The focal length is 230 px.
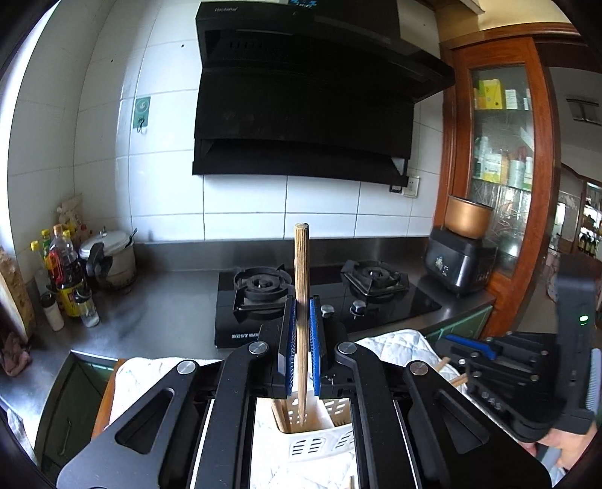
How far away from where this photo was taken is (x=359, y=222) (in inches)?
41.07

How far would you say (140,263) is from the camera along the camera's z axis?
783 mm

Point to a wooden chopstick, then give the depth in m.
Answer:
(301, 263), 0.114 m

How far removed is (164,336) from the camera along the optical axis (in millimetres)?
492

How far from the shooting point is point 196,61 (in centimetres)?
62.3

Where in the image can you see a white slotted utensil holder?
(320, 447)

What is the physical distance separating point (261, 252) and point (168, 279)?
1.293ft

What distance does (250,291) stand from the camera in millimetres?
688

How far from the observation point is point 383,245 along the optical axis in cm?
108.9

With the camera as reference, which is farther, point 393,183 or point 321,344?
point 393,183

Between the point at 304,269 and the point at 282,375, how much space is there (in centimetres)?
5.6

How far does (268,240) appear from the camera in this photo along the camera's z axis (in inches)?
36.54

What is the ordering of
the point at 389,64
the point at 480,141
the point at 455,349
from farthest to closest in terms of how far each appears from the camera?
the point at 480,141 > the point at 389,64 > the point at 455,349

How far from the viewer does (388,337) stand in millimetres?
538

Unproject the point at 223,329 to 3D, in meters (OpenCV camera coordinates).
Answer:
(-0.212, 0.227, 0.560)

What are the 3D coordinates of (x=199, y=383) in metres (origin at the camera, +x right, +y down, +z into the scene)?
(-0.036, 0.048, 0.063)

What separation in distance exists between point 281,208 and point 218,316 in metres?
0.496

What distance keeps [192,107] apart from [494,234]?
1445mm

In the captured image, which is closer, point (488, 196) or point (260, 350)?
point (260, 350)
